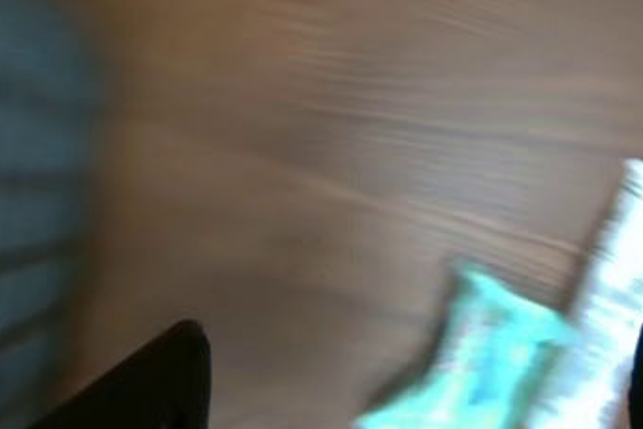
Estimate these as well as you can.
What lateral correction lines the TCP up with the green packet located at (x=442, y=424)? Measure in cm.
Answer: right by 2.0 cm
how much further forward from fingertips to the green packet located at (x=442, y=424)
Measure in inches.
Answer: about 7.1 in
